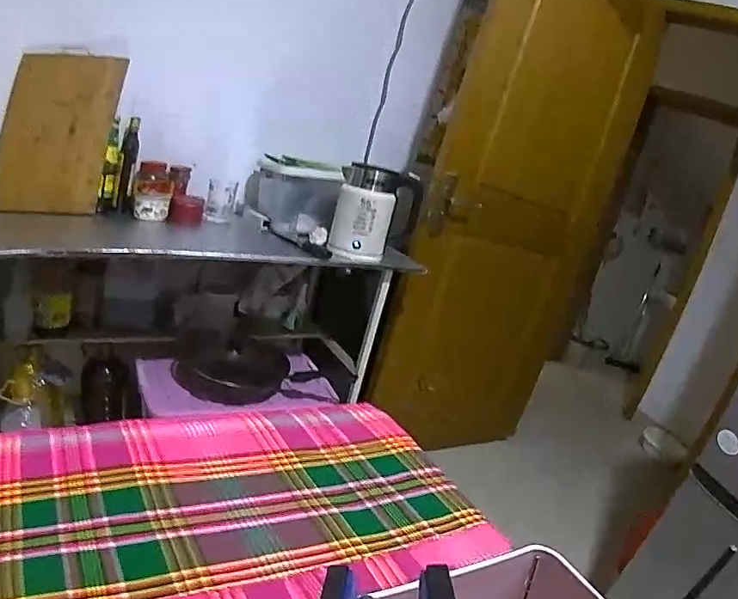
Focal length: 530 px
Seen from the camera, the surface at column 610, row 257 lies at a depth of 3.43 m.
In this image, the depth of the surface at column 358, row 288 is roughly 1.63 m.
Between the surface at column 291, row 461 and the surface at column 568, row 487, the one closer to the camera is the surface at column 291, row 461.
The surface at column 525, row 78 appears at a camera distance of 1.46 m.
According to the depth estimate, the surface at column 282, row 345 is 1.57 m from the camera.
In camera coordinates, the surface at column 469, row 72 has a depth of 1.38 m.
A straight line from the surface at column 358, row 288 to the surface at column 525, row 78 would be 0.83 m long.
